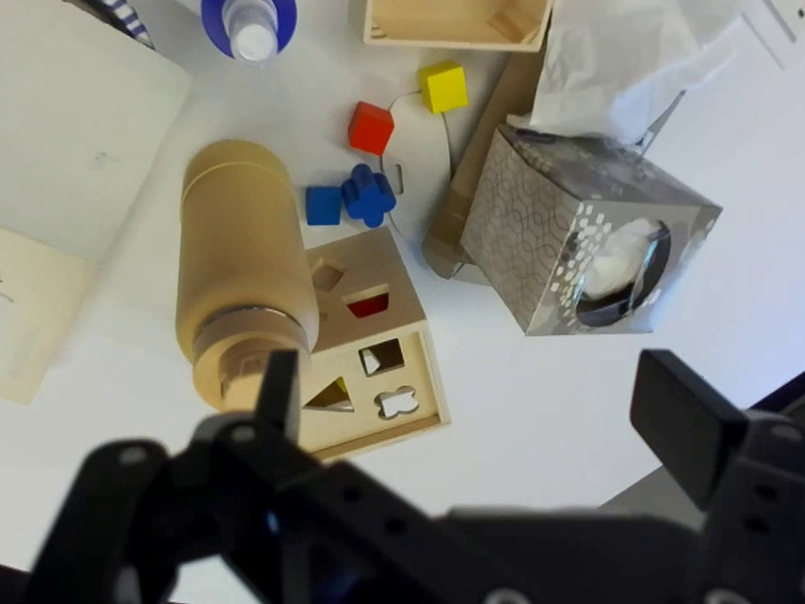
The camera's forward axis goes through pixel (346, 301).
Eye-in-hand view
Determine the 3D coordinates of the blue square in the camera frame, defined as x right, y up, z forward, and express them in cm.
[-2.1, 8.5, 54.1]

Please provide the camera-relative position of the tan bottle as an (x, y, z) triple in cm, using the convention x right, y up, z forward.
[-6.8, 3.9, 39.7]

